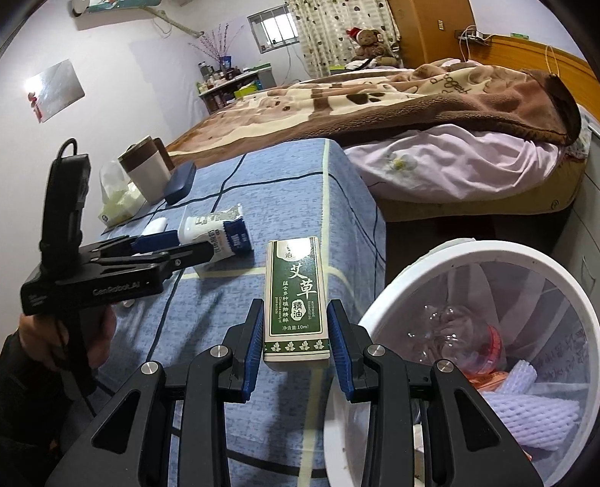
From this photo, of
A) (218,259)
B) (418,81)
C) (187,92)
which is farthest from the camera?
(187,92)

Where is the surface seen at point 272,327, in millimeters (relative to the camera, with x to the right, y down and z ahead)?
(-13, 41, 108)

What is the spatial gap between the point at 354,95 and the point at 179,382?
92.1 centimetres

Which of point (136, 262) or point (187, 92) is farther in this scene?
point (187, 92)

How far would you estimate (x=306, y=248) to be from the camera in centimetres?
13.5

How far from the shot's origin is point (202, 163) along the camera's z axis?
62.8cm

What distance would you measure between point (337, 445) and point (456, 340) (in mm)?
105

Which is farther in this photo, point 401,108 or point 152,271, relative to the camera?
point 401,108

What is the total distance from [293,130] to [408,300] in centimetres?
58.4

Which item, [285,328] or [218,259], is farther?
[218,259]

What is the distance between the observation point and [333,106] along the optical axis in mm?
726

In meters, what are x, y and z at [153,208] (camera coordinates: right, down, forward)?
(-0.299, -0.075, 0.410)

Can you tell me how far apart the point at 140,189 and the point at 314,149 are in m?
0.370

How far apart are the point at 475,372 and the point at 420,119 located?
0.502 meters

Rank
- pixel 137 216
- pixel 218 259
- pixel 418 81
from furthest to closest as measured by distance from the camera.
1. pixel 418 81
2. pixel 137 216
3. pixel 218 259

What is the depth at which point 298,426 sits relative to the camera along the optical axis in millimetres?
111

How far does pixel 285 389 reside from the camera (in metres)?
0.131

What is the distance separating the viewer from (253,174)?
1.166 ft

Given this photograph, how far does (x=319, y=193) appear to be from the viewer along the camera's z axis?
0.267 m

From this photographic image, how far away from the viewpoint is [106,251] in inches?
6.42

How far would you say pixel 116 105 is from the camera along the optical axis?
108.0 cm

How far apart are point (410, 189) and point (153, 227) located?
484 millimetres

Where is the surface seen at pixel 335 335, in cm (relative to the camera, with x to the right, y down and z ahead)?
(1.5, 3.8, 9.2)
